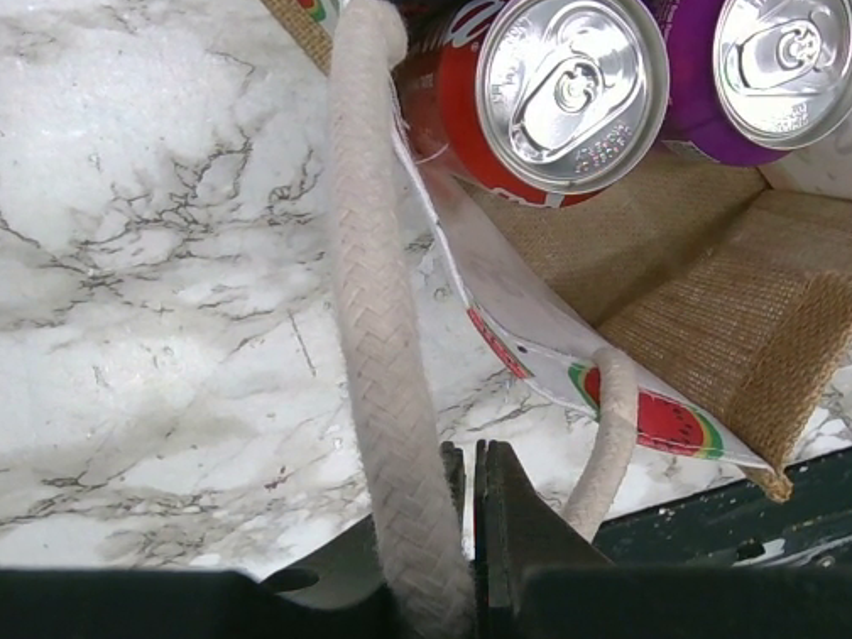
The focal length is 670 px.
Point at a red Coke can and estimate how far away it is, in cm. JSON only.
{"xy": [533, 92], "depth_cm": 16.8}
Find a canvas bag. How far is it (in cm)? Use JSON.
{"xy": [736, 286], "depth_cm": 23.2}
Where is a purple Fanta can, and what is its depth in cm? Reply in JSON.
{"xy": [770, 34], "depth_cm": 18.0}
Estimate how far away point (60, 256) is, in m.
0.255
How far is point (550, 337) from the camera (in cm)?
18.6
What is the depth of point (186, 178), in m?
0.257
